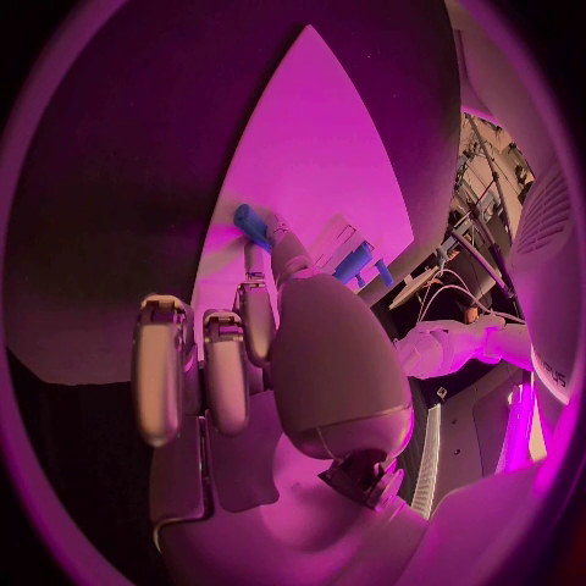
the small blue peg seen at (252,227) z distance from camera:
11cm.
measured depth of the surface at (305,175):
11cm.
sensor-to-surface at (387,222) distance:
20cm.
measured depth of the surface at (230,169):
8cm.
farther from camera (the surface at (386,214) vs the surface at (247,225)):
The surface at (386,214).
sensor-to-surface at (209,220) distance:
10cm.
